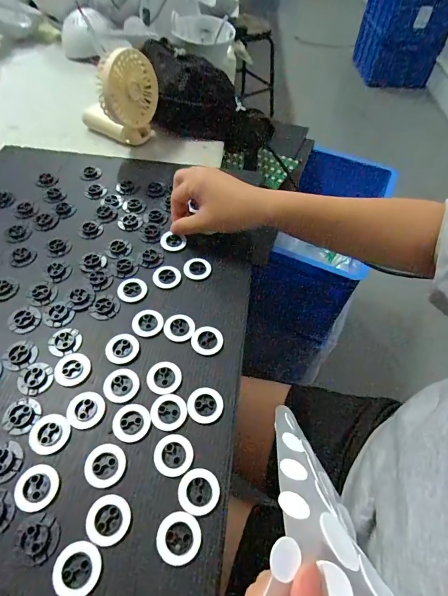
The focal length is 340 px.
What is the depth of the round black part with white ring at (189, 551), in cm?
22.5
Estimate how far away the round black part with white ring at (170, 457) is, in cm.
25.3
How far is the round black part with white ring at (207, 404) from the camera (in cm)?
27.4
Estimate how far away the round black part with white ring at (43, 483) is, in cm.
23.6
